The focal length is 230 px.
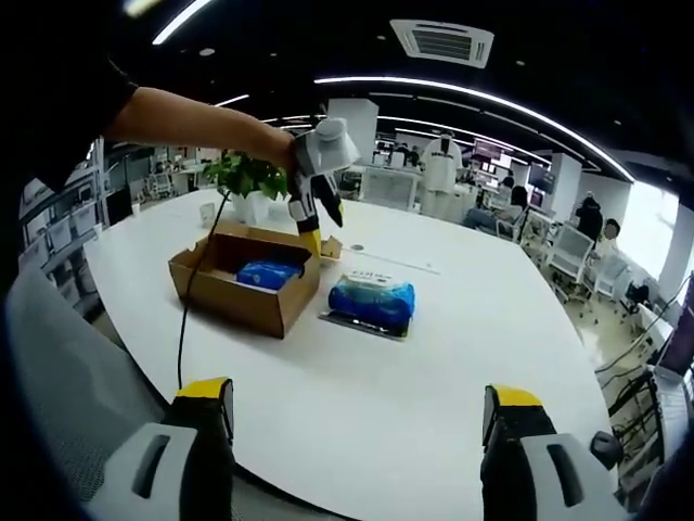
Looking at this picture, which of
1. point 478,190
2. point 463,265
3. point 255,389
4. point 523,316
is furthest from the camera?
point 478,190

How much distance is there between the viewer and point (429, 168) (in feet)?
8.124

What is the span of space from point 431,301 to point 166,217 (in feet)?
4.237

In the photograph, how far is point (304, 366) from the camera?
0.308 metres

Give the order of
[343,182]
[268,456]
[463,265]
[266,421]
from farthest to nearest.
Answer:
[343,182]
[463,265]
[266,421]
[268,456]

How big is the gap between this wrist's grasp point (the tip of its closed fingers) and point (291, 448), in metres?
0.178

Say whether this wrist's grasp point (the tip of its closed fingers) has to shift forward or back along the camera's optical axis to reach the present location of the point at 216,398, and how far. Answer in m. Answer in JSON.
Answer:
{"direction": "back", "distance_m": 0.055}

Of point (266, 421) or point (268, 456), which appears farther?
point (266, 421)

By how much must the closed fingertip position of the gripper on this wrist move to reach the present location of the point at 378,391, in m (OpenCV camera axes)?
(0.018, 0.098, 0.158)

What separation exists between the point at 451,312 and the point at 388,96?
581.5 centimetres

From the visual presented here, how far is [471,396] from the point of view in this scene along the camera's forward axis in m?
0.276

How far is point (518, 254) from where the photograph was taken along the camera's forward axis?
0.844 metres

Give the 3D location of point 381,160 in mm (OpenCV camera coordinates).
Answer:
(589, -2944, 5141)

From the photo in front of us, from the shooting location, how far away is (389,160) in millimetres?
5012

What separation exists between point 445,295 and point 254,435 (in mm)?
463

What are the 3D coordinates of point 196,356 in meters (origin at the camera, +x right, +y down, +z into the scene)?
(-0.254, 0.123, 0.283)

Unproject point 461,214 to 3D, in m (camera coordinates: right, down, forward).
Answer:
(1.436, -0.889, 2.858)

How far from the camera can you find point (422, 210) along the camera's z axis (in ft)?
8.951

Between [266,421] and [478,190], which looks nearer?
[266,421]

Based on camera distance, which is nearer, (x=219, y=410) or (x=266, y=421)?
(x=219, y=410)

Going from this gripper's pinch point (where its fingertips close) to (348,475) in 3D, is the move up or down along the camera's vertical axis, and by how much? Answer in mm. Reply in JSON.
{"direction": "down", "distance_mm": 157}

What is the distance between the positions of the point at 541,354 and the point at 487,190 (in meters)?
3.222

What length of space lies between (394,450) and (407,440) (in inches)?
0.88

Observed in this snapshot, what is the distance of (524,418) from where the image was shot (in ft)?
0.198

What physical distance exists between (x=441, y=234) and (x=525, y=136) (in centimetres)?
615.5

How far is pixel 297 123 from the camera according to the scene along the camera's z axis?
4976mm

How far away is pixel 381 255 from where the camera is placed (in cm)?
64.5
